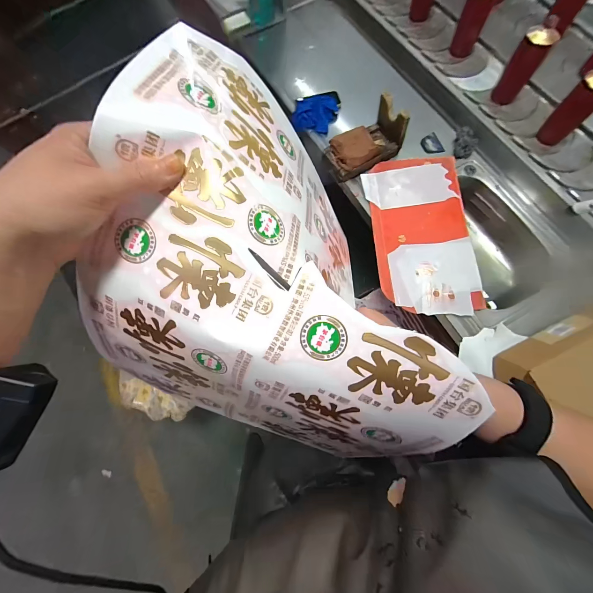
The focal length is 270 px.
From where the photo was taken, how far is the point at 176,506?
47.25 inches

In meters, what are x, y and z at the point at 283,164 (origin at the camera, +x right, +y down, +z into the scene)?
(-0.013, -0.133, 0.274)

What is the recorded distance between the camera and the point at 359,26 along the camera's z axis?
1001 mm

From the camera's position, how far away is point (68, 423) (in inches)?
51.02

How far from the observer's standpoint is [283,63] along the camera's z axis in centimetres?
114.5

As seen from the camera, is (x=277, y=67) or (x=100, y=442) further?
(x=100, y=442)

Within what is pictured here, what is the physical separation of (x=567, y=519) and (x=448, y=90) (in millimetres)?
1183

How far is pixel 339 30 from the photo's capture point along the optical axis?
1.032 metres

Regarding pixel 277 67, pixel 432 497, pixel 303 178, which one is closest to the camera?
pixel 432 497

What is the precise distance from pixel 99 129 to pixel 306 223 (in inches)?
6.76

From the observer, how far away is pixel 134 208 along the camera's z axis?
0.209m

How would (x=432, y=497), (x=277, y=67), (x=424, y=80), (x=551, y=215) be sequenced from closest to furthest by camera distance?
1. (x=432, y=497)
2. (x=551, y=215)
3. (x=424, y=80)
4. (x=277, y=67)

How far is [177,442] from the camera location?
128.5 cm

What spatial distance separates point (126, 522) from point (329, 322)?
165.6cm

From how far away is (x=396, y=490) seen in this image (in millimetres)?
226

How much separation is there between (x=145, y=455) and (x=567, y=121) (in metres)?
2.008

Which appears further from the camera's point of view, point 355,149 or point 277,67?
point 277,67

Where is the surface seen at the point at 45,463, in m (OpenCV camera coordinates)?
(-1.120, 0.748, 1.214)

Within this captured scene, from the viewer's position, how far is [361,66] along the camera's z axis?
106.1 centimetres

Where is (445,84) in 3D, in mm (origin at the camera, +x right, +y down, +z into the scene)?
(520, -739, 948)

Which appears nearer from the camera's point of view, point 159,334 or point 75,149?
point 75,149

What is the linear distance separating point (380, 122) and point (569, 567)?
0.974 m

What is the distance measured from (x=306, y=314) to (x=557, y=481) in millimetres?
218
